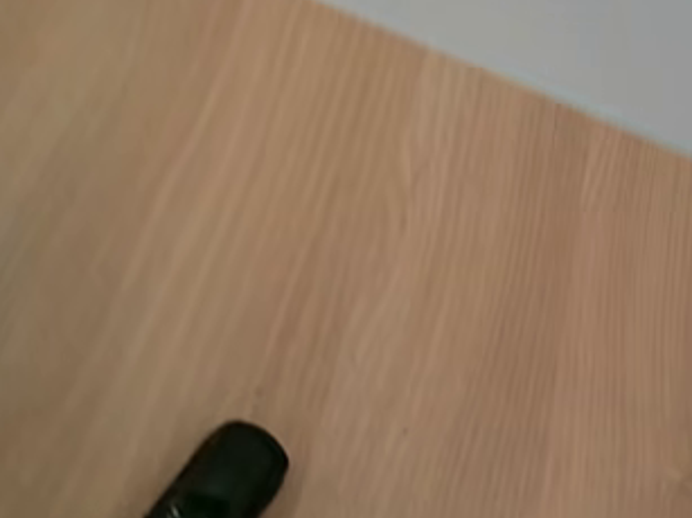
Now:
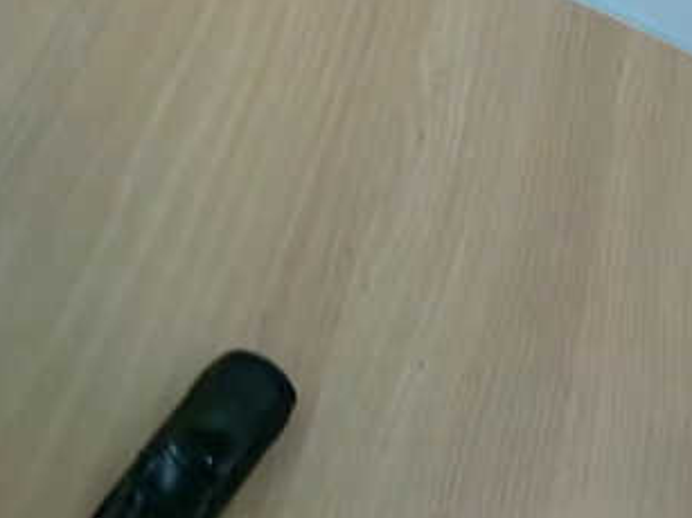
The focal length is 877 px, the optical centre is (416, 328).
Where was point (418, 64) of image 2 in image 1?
[399, 155]
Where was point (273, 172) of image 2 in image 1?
[267, 256]
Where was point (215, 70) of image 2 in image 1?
[212, 165]
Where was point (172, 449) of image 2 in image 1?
[174, 512]
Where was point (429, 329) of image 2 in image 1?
[412, 399]
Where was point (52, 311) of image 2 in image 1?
[63, 387]
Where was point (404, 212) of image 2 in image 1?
[388, 291]
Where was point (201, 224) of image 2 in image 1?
[200, 305]
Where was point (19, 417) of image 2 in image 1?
[31, 486]
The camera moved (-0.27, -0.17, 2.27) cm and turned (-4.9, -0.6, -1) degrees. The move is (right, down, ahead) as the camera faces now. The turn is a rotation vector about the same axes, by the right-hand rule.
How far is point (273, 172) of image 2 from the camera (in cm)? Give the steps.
Match in image 1: (267, 256)
Lens distortion: small
With the camera's turn undone = (267, 256) rotated by (4.9, 0.6, 1) degrees = (277, 177)
Parallax in y = 177 - 172 = 5 px, too small to triangulate
Depth by eye: about 29.3 cm
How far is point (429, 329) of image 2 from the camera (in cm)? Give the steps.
Match in image 1: (412, 399)
Lens distortion: small
With the camera's turn undone = (412, 399) rotated by (4.9, 0.6, 1) degrees = (421, 324)
Parallax in x = 421 - 429 = -8 px, too small to triangulate
Depth by eye: about 29.1 cm
